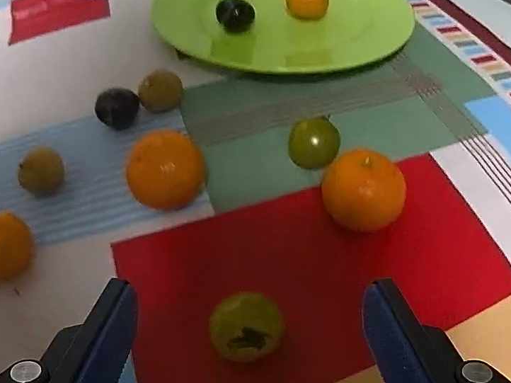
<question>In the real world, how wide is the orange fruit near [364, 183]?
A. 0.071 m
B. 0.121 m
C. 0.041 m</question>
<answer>C</answer>
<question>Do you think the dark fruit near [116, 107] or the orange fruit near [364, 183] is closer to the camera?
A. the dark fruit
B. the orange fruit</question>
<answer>B</answer>
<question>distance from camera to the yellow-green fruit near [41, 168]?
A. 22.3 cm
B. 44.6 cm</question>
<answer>A</answer>
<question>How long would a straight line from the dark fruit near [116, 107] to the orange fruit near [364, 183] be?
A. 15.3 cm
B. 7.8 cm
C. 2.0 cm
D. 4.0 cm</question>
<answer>A</answer>
